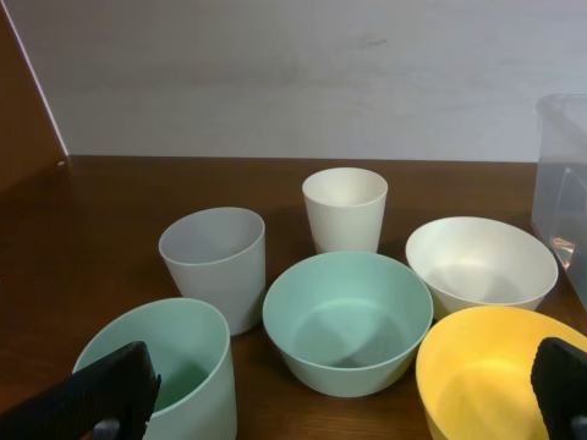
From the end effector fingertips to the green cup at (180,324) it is 0.18 m.
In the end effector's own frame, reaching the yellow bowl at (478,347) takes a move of 0.09 m right, 0.13 m down and 0.14 m forward.
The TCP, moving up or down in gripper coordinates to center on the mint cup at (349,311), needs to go 0.14 m down.
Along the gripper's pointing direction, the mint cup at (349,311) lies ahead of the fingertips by 0.19 m.
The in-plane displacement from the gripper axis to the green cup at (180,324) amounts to 0.10 m left and 0.09 m down.
